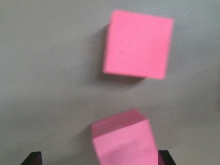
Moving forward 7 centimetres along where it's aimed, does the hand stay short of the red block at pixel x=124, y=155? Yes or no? No.
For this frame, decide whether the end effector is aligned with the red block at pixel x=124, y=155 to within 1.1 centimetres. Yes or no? No.
